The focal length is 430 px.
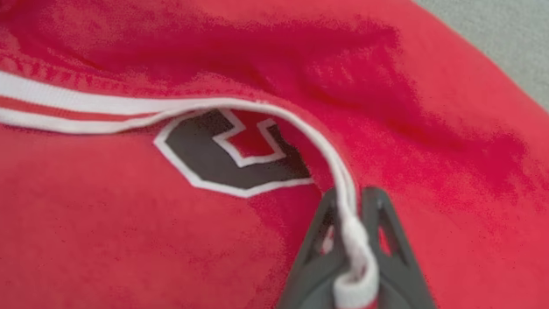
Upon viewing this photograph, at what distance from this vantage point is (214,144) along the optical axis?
0.454 ft

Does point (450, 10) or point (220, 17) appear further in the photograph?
point (450, 10)

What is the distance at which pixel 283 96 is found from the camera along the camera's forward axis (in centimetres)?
14.0

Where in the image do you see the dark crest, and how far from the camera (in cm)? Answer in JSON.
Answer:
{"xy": [230, 150], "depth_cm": 13.7}

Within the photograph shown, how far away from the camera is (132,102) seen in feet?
0.463

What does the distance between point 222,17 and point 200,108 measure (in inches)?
1.12

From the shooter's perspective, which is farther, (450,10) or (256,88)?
(450,10)

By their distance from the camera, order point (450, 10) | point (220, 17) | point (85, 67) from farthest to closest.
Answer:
point (450, 10) > point (85, 67) > point (220, 17)

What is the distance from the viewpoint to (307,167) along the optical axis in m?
0.130

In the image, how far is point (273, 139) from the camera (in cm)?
13.9

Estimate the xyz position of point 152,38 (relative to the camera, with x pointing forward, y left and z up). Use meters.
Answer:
(0.133, 0.034, 0.033)

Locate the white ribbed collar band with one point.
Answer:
[151,106]

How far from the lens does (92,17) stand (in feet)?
0.443

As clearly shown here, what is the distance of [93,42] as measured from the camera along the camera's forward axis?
139mm

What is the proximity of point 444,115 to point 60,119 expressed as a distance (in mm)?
112

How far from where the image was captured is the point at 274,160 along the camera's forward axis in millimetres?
136

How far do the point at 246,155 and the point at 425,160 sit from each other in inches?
2.20

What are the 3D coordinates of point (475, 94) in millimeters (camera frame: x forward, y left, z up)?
(122, -60, 19)

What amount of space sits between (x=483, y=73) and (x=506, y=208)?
0.043m
